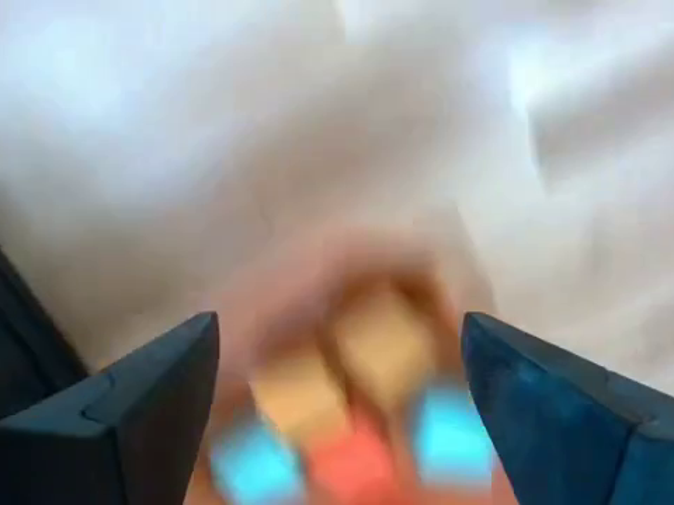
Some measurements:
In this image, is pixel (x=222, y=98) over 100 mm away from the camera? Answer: yes
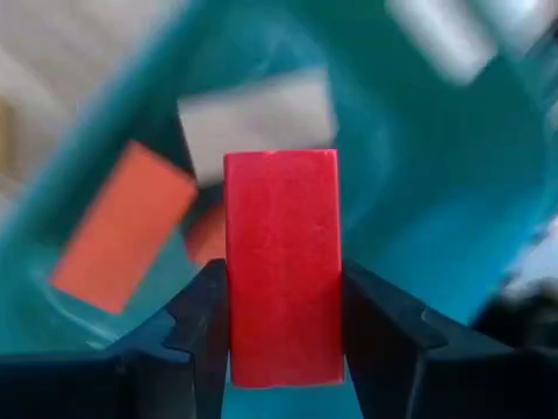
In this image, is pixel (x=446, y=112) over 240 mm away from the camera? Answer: no
